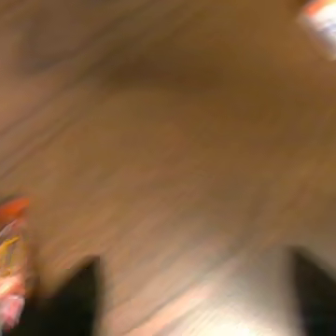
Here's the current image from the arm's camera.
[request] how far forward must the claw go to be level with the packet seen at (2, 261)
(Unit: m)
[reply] 0.130 metres or so.
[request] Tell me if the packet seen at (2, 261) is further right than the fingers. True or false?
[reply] false
